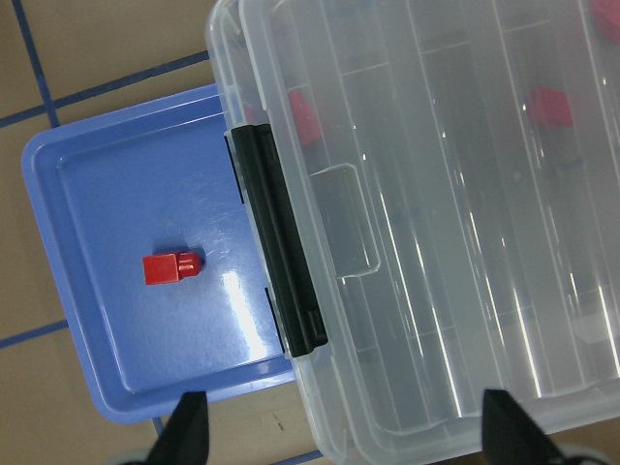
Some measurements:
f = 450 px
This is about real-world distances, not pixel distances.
[INFO] point column 101, row 54 to point column 196, row 277 straight line: 27.5 centimetres.
[INFO] point column 283, row 341 vs point column 101, row 54 farther: Point column 101, row 54.
[INFO] real distance point column 283, row 341 to point column 293, row 319: 2.7 centimetres.
[INFO] viewer distance to point column 196, row 277: 52.0 centimetres.
